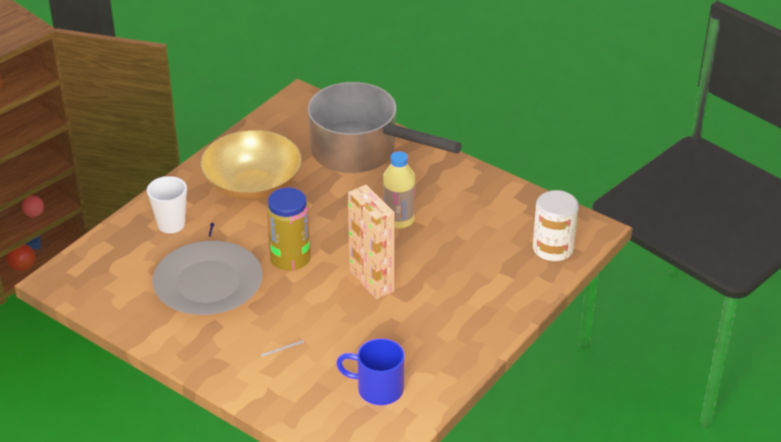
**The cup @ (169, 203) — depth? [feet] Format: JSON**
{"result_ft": 8.8}

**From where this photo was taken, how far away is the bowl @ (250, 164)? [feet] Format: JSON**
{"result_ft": 9.5}

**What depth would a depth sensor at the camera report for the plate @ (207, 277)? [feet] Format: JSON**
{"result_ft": 8.7}

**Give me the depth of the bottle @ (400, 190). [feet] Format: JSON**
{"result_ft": 8.9}

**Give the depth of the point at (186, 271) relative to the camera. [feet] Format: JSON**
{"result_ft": 8.7}

